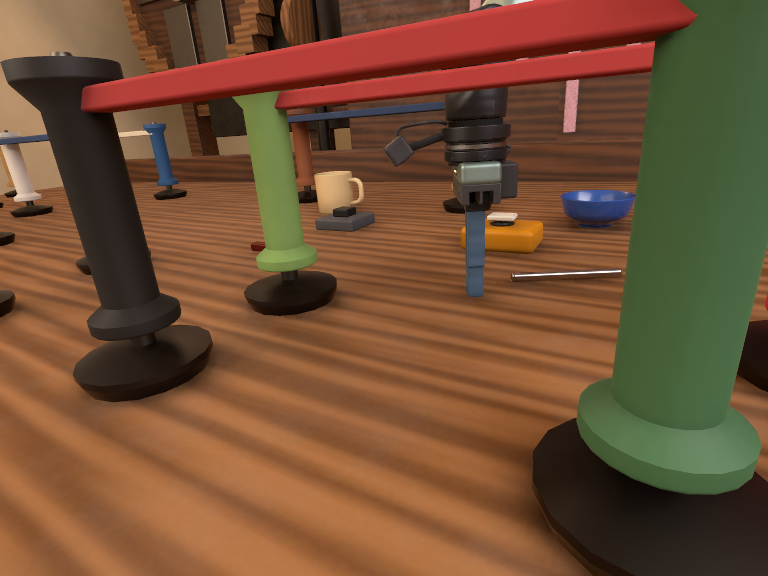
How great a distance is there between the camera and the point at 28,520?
242 mm

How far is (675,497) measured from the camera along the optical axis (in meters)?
0.20

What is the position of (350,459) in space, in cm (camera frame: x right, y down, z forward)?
(-2.0, 10.5, 26.9)

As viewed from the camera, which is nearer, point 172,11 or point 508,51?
point 508,51

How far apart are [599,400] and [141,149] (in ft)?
14.66

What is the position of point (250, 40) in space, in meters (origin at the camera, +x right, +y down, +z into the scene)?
(-0.710, -1.317, 2.344)

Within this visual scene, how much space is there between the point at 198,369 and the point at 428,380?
19.7 centimetres

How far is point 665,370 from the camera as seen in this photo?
17.3 cm

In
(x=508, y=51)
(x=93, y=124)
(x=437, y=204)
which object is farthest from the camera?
(x=437, y=204)

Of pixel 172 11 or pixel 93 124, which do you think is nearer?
pixel 93 124

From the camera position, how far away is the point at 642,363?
0.18 meters

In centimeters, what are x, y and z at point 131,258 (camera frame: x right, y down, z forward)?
(-19.7, -2.3, 34.4)

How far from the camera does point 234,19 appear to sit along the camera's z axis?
95.48 inches

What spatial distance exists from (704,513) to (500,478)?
0.09 metres

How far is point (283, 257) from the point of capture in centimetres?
48.5

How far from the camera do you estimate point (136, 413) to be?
0.33 metres

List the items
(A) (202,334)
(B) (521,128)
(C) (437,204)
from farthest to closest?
(B) (521,128)
(C) (437,204)
(A) (202,334)

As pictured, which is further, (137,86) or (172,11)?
(172,11)

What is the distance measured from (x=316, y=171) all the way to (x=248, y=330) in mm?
1344

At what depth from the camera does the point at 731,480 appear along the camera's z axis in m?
0.17

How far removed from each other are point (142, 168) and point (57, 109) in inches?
86.89

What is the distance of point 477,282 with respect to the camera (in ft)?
1.61

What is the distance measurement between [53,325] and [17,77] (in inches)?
12.67
